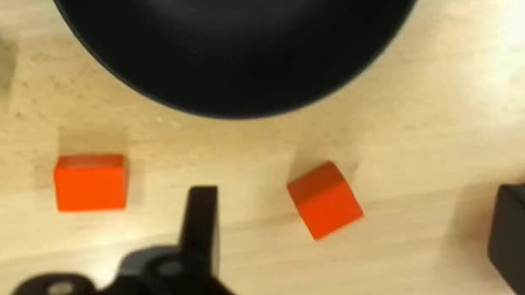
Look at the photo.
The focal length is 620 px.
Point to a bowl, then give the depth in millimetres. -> [257, 50], 325mm
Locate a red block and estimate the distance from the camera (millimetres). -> [325, 202], 354mm
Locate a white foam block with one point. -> can't see any white foam block
